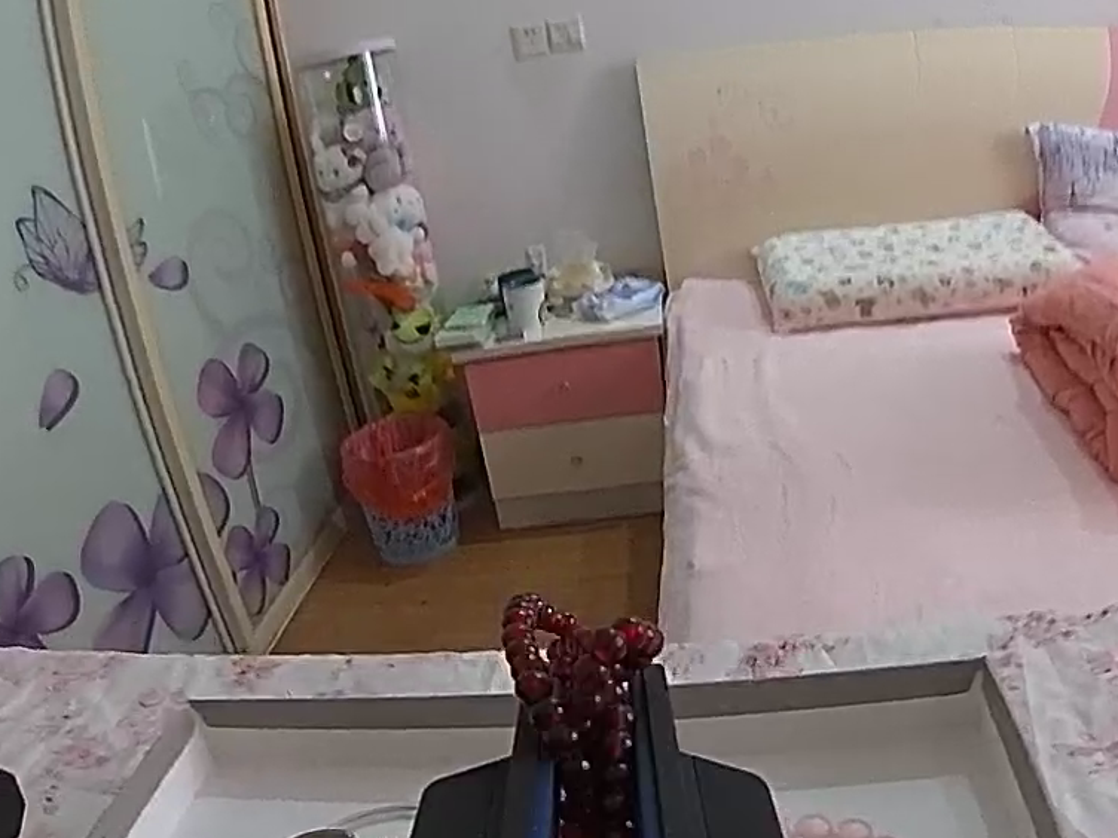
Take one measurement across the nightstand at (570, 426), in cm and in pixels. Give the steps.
True span ~ 47.3 cm
Edge pixels: (555, 319), (583, 519)
Apparent span = sqrt((583 - 555)**2 + (519 - 319)**2) = 202 px
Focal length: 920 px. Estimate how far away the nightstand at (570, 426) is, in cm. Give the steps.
Distance = focal length * true span / apparent span = 920 * 47.3 / 202 = 215.4 cm
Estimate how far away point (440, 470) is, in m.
2.09
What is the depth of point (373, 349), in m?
2.28
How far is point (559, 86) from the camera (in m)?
2.10
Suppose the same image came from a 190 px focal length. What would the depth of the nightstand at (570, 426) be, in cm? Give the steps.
Distance = focal length * true span / apparent span = 190 * 47.3 / 202 = 44.5 cm
